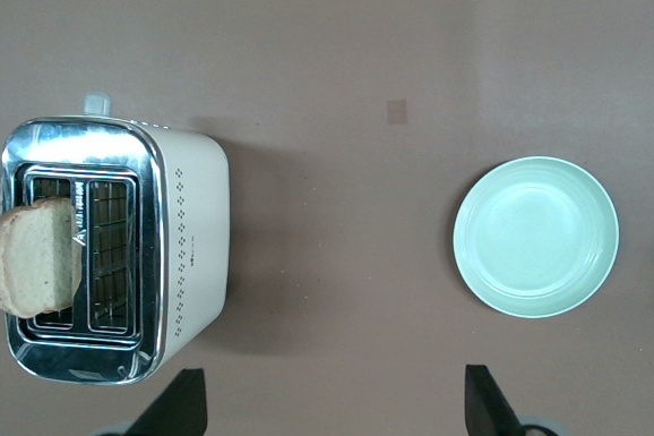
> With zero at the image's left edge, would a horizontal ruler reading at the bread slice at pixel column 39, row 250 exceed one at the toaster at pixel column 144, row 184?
no
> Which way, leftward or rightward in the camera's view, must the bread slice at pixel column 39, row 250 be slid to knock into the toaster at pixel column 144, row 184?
rightward
